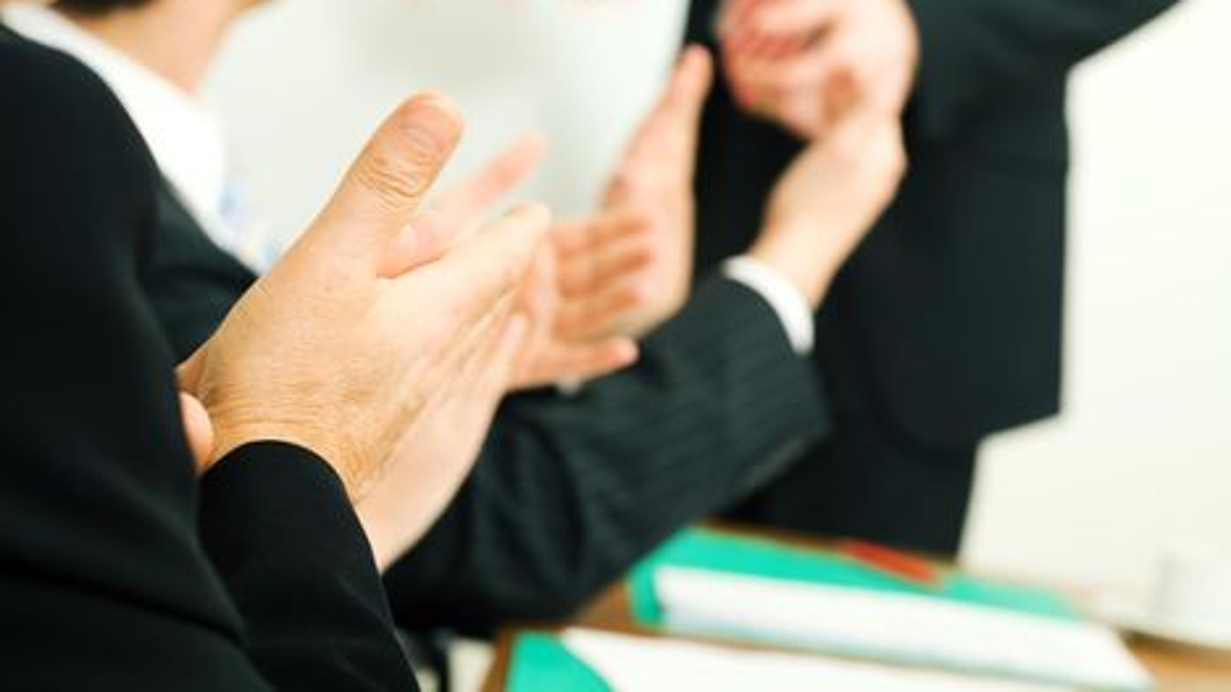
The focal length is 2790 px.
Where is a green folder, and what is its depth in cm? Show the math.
Position in the image: (819, 572)
Opposite edges: (645, 561), (1071, 603)
Apparent size = √((1071 - 645)² + (603 - 561)²) = 428 px
Real size ≈ 27.0 cm
Distance from the camera = focal length × real size / apparent size = 2790 × 27.0 / 428 = 176.0 cm
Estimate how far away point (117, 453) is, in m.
1.009
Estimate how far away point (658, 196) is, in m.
1.933
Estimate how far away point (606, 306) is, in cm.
180.3
